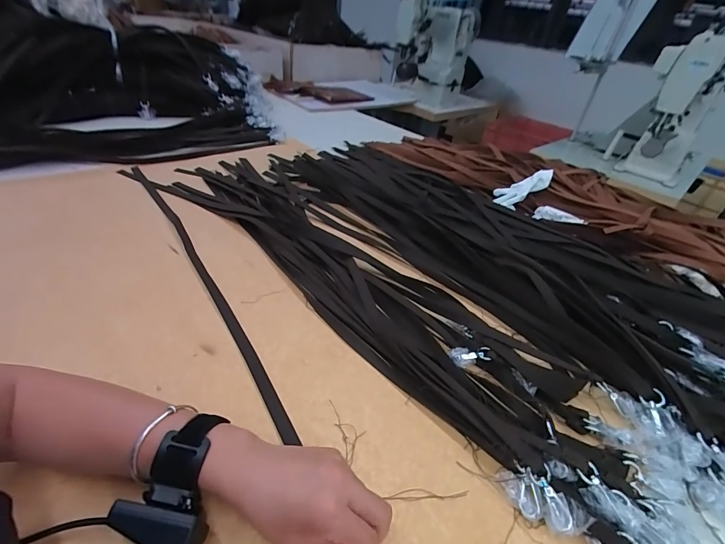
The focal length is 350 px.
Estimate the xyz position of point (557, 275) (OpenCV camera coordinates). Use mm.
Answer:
(303, 5, 539)

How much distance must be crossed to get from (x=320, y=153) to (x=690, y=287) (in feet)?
2.792

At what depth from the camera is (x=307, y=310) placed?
51.1 centimetres

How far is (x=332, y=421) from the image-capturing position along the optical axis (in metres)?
0.380

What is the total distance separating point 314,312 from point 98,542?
1.023 ft

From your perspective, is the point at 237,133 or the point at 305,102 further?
the point at 305,102

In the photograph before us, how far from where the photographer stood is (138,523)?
26.1 cm

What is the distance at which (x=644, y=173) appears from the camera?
121.3cm

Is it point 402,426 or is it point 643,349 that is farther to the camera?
point 643,349

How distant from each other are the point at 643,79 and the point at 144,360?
74.34 inches

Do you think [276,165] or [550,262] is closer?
[550,262]

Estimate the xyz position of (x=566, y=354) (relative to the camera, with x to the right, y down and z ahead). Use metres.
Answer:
(0.284, 0.114, 0.483)

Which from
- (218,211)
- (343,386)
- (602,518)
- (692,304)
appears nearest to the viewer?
(602,518)

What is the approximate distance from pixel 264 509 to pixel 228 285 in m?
0.351

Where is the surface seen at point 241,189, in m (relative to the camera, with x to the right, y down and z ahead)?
(-0.268, -0.183, 0.771)

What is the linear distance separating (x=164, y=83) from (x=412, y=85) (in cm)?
122.4

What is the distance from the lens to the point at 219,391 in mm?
392

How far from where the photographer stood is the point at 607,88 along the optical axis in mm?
1423

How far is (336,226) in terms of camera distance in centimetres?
71.5

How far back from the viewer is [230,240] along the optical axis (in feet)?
2.132

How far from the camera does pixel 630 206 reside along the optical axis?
77.4cm

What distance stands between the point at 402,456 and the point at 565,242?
50.7cm

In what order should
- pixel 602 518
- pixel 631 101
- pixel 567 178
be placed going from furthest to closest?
pixel 631 101, pixel 567 178, pixel 602 518
